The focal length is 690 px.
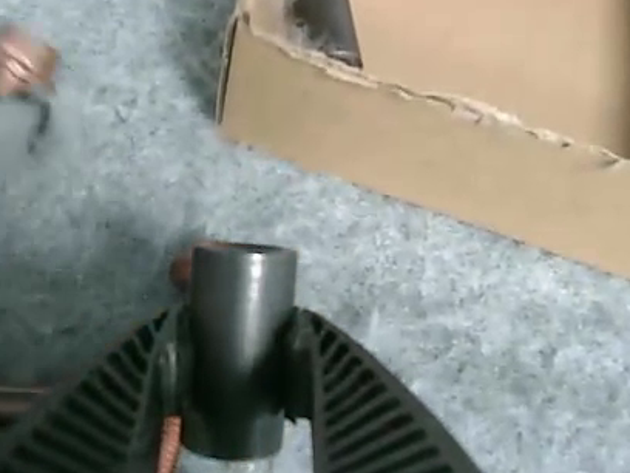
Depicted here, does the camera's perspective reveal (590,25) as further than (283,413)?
Yes

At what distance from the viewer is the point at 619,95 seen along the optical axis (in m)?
0.267

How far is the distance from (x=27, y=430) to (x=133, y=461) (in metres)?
0.014

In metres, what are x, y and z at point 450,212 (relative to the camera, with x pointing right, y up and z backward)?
(0.042, 0.008, -0.219)

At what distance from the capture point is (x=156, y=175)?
0.667 ft

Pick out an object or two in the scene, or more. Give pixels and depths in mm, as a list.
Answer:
- rigid black tubular sleeve (241, 289): 117 mm

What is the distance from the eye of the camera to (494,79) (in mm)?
257

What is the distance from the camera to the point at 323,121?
0.193 meters

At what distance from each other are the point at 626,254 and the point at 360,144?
8.5 centimetres

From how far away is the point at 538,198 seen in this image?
0.198 metres

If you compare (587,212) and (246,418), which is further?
(587,212)

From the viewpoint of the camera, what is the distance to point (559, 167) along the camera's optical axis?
0.599ft

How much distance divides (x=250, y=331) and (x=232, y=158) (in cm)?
10.5

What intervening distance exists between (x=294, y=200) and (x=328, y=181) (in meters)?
0.014

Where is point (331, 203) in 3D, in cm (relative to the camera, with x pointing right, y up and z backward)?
(0.5, 1.0, -21.4)

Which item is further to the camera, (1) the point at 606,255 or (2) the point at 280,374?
(1) the point at 606,255

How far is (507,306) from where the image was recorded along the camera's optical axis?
21.2cm

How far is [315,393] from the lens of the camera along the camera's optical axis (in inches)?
4.14
